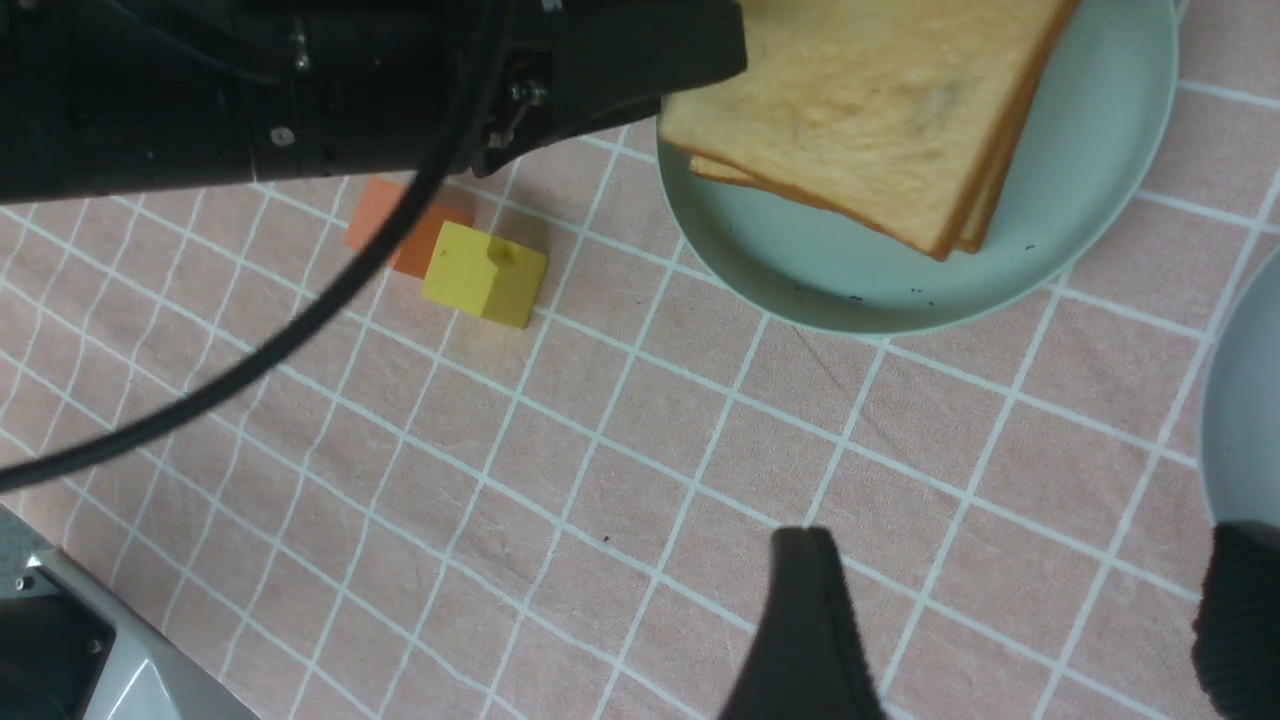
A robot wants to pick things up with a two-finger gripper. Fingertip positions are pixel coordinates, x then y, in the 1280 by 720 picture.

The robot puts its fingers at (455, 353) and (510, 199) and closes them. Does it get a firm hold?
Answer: Yes

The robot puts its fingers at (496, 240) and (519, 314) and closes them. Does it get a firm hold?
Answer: No

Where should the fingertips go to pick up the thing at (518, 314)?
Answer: [[456, 324], [539, 230]]

